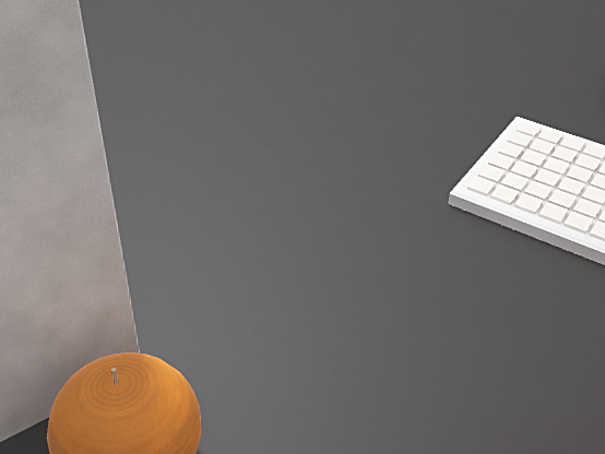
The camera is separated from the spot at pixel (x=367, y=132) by 0.699 m.
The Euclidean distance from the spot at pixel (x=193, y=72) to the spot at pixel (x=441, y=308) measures 0.364 m.
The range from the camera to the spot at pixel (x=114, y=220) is 0.423 m.
